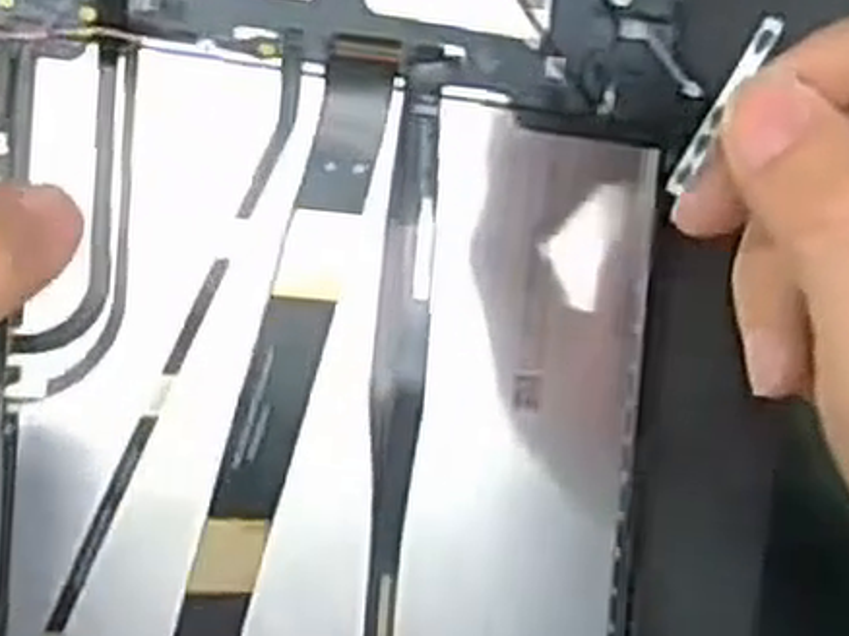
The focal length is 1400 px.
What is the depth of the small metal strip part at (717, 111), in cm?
25.6
